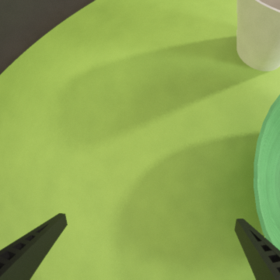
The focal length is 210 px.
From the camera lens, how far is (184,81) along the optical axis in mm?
233

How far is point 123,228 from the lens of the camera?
20.5cm

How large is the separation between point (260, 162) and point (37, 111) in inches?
11.19

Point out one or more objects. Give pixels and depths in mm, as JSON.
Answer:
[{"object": "cup", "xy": [273, 30], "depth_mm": 139}]

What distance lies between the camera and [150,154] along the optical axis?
219 mm

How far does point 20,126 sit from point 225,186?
11.27 inches

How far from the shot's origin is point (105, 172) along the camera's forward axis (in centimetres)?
22.6

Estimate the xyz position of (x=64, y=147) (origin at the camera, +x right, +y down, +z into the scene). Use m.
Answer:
(-0.094, 0.009, 0.249)

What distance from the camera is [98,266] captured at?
19.9 centimetres

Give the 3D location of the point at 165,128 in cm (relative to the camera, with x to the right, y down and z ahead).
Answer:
(2.8, -1.2, 22.2)

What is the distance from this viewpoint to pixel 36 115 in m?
0.276

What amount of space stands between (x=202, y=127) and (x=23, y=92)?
0.279 m

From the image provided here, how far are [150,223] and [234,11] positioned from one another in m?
0.307

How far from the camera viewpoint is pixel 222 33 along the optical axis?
23.9 centimetres

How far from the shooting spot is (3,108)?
30.4cm
